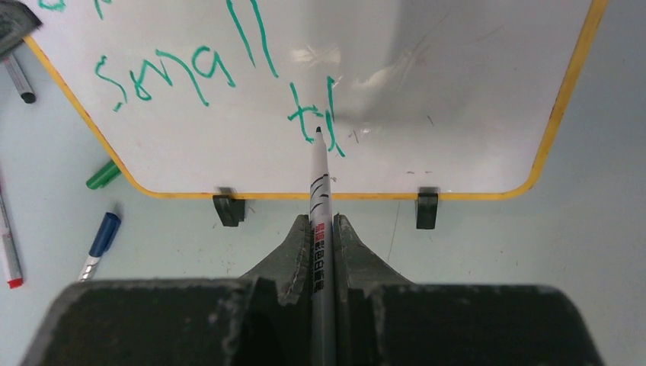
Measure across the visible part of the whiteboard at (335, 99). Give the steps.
True span ≈ 30.7 cm
Edges: (71, 99), (567, 99)
Span in pixels = 567 - 71 = 496 px
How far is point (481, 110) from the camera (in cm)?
18.8
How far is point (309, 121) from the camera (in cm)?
21.0
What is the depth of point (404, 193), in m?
0.24
